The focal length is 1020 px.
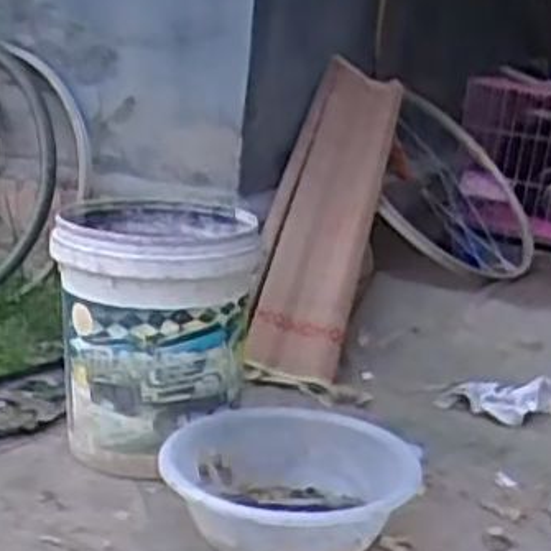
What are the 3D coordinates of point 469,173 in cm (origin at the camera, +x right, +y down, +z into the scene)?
(41.1, -21.4, 218.6)

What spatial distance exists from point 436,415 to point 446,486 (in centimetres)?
19.3

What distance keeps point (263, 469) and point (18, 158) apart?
0.87 metres

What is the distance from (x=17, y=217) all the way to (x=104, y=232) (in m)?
0.64

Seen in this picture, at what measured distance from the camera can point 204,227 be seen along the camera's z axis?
1.41 meters

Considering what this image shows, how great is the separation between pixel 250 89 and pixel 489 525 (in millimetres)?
758

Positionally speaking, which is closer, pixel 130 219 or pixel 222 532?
pixel 222 532

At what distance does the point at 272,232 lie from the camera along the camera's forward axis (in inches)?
65.41

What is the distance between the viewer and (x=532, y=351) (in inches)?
69.94

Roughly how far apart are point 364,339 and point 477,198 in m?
0.51

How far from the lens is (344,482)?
142.6 centimetres

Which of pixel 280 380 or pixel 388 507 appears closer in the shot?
pixel 388 507

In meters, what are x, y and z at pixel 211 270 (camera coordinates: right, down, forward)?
(-0.086, -0.006, 1.363)

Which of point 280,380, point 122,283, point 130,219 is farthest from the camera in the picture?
point 280,380

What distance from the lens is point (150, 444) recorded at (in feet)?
4.63

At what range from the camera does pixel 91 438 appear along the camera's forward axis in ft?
4.74

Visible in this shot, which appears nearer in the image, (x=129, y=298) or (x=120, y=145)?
(x=129, y=298)

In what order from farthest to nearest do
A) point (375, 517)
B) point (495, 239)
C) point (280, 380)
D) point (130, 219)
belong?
point (495, 239) > point (280, 380) > point (130, 219) > point (375, 517)

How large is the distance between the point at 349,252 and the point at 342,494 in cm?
52.8

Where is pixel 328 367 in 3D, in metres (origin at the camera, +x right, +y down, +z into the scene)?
(0.096, 0.168, 1.848)

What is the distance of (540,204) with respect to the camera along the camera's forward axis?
2169 mm

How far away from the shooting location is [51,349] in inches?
75.32

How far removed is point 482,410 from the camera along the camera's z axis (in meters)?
1.65
